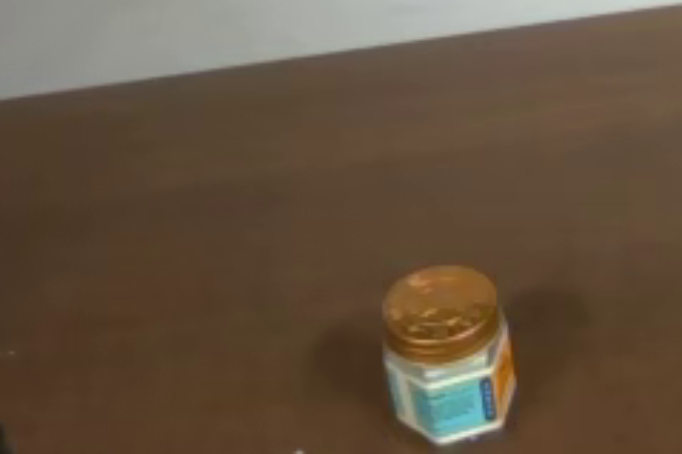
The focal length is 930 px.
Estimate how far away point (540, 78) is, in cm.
56.5
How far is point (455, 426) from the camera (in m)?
0.318
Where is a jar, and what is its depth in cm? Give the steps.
Position in the image: (452, 378)
Endpoints: (430, 270), (464, 438)
Size in the image = √((464 - 430)² + (438 - 270)²) = 171 px
Physical size ≈ 5.8 cm
Distance = focal length × physical size / size in the image = 930 × 5.8 / 171 = 31.5 cm
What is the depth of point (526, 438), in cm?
32.2
